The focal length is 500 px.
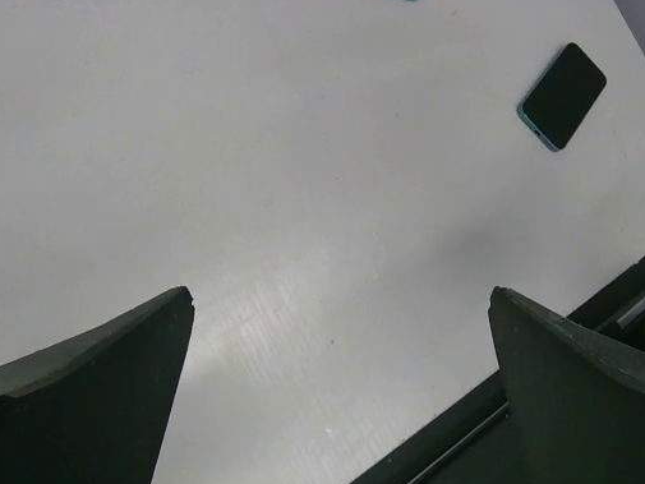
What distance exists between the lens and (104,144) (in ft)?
1.274

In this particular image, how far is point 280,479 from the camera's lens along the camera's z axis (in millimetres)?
372

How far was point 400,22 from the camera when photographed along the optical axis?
1.666 ft

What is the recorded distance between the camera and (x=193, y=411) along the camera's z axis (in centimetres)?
36.5

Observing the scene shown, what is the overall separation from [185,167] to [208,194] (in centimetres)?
2.8

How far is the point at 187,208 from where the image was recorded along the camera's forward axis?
1.306 ft

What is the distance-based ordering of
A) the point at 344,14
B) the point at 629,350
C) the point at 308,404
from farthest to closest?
the point at 344,14
the point at 308,404
the point at 629,350

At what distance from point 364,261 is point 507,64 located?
294 mm

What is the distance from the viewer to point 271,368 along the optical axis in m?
0.389

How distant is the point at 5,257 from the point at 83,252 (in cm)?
4.8

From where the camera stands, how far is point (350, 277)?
0.429 metres

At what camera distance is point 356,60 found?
479mm

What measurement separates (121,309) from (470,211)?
0.326 m

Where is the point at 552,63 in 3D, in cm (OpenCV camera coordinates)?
(27.2, -21.1, 57.8)

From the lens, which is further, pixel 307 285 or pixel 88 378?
pixel 307 285

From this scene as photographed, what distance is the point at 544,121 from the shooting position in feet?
1.774

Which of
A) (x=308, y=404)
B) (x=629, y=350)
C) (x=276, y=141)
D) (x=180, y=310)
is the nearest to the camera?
(x=629, y=350)

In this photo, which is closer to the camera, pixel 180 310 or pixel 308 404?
pixel 180 310

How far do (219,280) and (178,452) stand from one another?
0.126 m

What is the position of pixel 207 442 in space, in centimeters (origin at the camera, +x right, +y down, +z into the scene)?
(-8.3, 14.5, 36.3)

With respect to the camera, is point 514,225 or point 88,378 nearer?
point 88,378

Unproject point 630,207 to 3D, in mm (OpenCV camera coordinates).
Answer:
(365, -41, 574)

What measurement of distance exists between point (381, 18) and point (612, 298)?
0.388m
